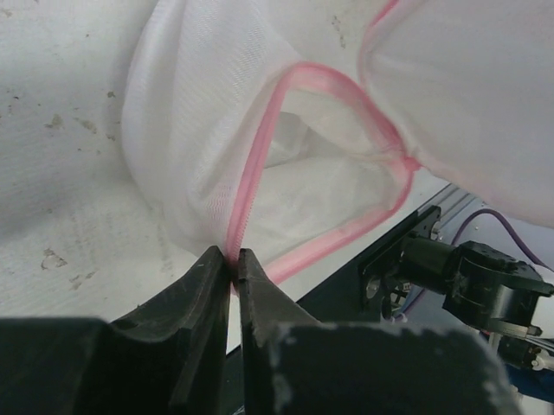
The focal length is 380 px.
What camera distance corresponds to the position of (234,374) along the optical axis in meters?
0.33

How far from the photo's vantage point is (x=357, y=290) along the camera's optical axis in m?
0.45

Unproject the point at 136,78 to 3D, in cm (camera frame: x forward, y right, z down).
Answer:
(19.5, -7.5, -6.9)

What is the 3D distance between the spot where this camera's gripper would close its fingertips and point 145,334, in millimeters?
84

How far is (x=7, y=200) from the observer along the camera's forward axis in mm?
170

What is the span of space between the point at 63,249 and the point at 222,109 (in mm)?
115

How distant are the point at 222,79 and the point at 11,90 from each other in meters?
0.10

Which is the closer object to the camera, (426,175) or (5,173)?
(5,173)

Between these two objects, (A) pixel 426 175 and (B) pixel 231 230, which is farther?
(A) pixel 426 175

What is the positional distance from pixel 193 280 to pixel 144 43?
0.491 feet

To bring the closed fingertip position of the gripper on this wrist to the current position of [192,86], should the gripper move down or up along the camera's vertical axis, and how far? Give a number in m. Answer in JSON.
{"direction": "up", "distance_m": 0.081}

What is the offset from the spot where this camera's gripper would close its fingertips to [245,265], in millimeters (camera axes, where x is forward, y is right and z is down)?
(-29, 8, 0)

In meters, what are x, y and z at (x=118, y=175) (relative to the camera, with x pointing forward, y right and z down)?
(0.208, -0.091, -0.019)

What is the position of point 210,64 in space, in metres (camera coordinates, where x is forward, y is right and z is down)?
(0.192, -0.035, -0.074)

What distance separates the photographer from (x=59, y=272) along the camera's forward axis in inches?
7.72

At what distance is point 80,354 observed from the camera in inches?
1.28

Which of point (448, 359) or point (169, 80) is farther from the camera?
point (169, 80)

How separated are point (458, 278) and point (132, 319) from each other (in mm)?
425

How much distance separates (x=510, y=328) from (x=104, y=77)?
1.429 ft

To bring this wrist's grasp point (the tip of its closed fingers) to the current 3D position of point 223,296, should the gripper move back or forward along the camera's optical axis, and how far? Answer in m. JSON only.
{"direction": "back", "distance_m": 0.021}

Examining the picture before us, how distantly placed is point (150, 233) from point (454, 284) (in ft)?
1.14

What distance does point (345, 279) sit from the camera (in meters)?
0.42

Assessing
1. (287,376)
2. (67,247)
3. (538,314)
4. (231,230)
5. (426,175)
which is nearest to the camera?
(287,376)

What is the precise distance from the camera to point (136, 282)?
0.23 meters

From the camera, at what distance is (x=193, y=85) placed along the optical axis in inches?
7.46

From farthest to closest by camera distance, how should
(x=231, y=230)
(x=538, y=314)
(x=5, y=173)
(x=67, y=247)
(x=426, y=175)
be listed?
(x=426, y=175) > (x=538, y=314) > (x=67, y=247) > (x=5, y=173) > (x=231, y=230)

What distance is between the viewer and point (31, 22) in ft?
0.53
